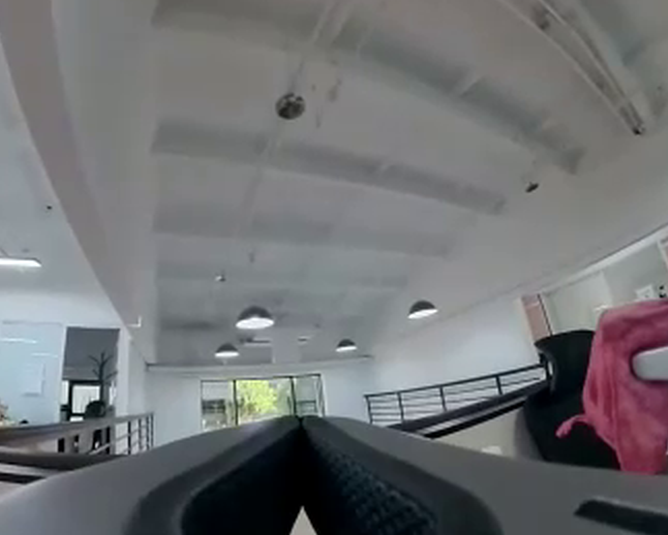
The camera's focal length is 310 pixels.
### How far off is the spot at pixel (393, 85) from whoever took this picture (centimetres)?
around 256.9 centimetres

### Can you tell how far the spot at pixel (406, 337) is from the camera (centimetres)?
around 631.7 centimetres

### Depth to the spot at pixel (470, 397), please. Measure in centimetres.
around 506.5 centimetres

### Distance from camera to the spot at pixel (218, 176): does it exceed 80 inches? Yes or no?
yes

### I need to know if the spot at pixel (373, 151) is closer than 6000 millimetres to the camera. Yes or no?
yes

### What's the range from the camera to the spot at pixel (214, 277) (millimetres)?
around 5027 millimetres

